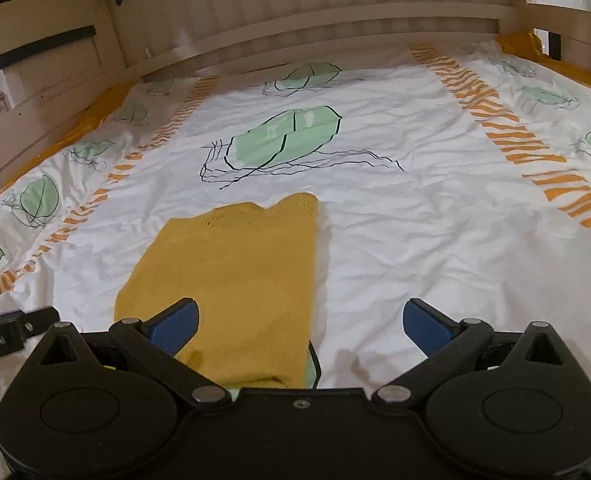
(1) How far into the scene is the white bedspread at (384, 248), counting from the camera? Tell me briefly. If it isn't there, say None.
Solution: 27.6 centimeters, roughly.
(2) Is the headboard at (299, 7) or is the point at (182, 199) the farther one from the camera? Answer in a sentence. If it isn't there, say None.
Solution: The headboard at (299, 7) is deeper.
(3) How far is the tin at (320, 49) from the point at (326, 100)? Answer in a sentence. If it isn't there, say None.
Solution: None
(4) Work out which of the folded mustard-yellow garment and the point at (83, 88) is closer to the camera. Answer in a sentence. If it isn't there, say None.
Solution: The folded mustard-yellow garment is closest.
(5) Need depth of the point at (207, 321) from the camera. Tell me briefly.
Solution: Roughly 23.5 centimeters from the viewpoint.
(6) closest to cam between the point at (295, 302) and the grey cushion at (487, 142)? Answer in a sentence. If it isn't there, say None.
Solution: None
